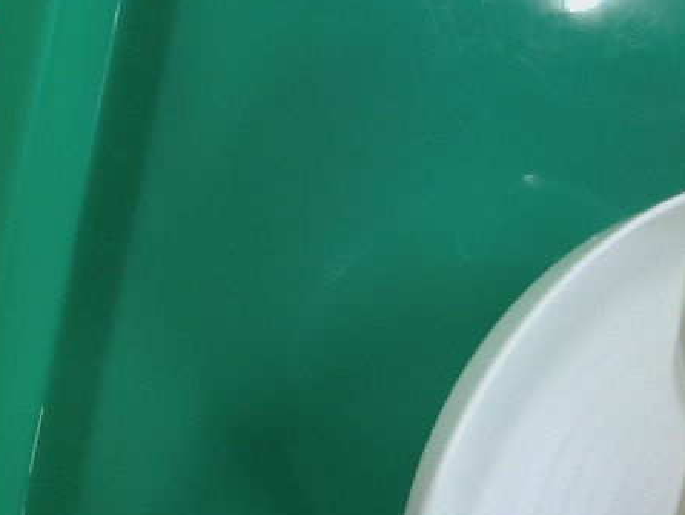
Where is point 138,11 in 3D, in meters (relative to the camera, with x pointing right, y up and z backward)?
(-0.054, 0.065, -0.188)

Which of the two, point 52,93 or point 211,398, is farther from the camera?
point 211,398

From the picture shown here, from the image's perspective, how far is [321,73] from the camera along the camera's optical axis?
0.197 meters

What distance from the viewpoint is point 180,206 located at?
7.65 inches

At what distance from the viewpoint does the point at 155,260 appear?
195 millimetres

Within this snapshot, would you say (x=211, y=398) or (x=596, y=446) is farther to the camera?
(x=211, y=398)

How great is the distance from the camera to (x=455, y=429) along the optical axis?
5.85 inches

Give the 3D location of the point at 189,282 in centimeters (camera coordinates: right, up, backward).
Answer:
(-4.2, -0.7, -19.7)

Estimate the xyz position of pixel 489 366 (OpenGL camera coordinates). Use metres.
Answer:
(0.031, -0.023, -0.152)

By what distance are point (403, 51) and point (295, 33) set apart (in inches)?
1.22

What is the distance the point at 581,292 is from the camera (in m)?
0.162

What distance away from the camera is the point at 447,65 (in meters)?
0.204

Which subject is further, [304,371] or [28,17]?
[304,371]

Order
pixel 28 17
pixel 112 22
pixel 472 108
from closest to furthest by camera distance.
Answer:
1. pixel 28 17
2. pixel 112 22
3. pixel 472 108

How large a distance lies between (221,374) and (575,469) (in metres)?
0.096

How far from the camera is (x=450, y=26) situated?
203 millimetres

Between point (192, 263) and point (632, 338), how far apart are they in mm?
116

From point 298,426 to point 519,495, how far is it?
0.221 ft

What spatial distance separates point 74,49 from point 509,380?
0.435ft

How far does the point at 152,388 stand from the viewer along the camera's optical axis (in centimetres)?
19.8

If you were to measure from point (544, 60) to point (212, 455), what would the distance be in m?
0.150

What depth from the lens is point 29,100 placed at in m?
0.165

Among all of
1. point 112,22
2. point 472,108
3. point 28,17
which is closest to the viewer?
point 28,17
